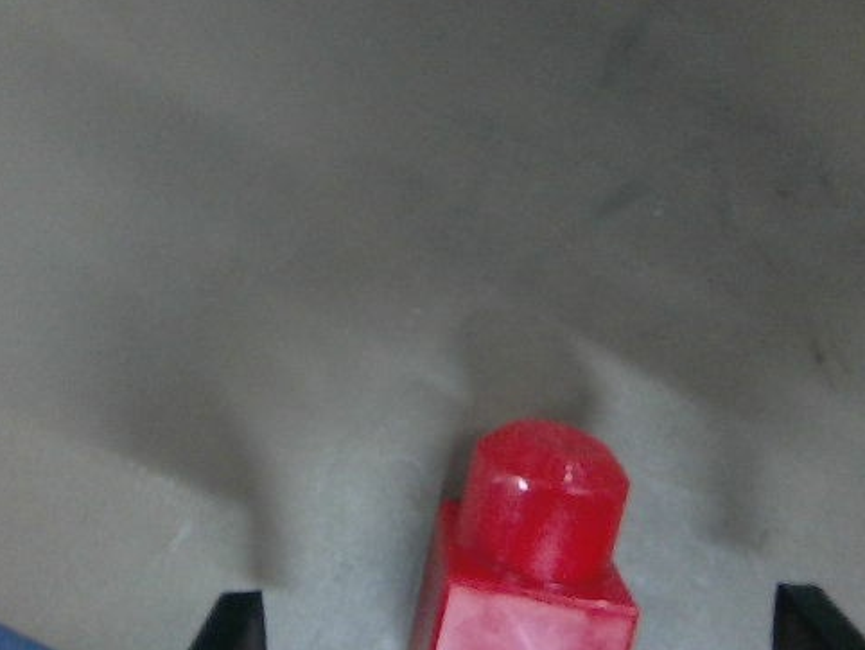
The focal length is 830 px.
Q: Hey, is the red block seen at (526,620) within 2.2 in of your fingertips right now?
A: yes
